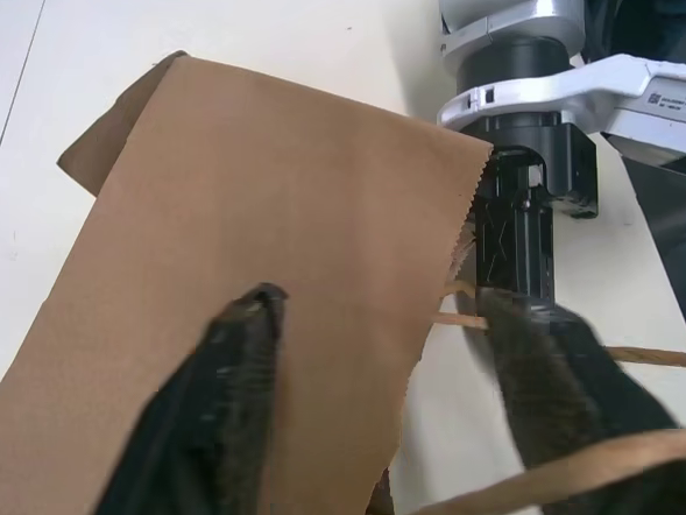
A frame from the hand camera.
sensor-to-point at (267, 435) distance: 85 mm
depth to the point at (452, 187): 125 mm
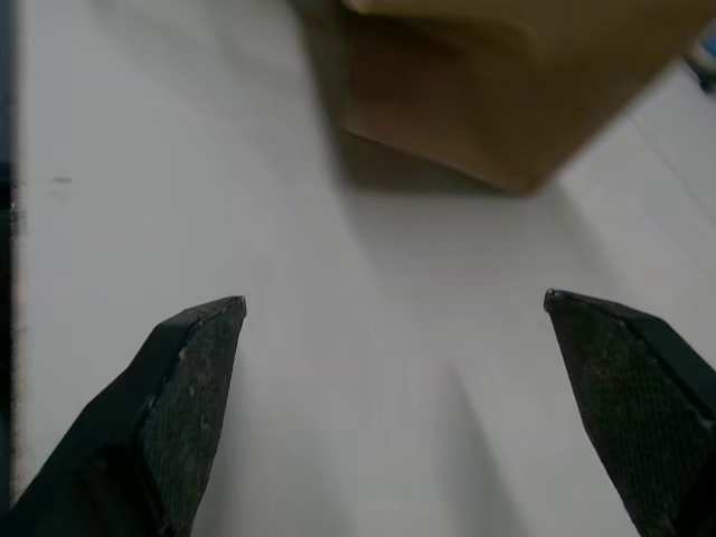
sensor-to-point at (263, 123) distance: 171 mm
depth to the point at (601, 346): 82 mm
